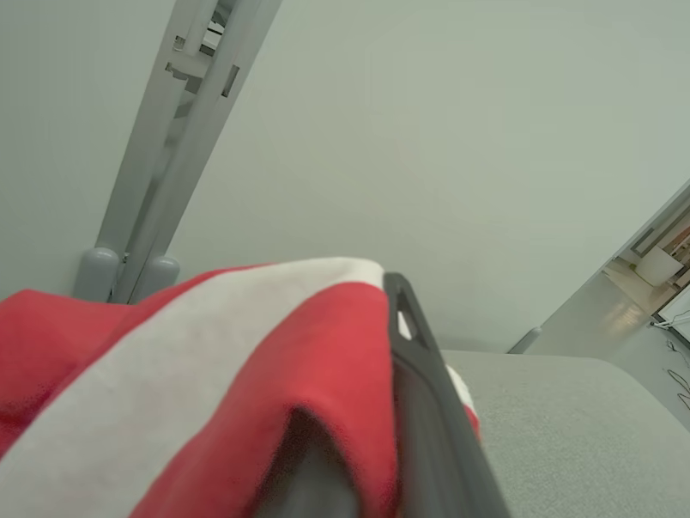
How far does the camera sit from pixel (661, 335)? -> 122.1 inches from the camera.
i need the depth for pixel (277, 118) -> Somewhere near 19.8 inches.
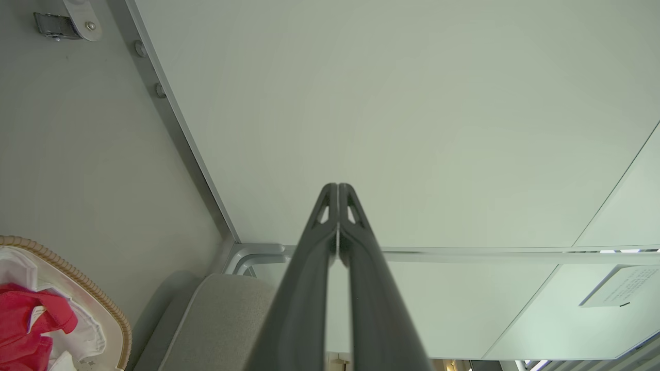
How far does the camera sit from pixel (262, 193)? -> 30.1 inches from the camera.
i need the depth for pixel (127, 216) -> Somewhere near 21.6 inches.
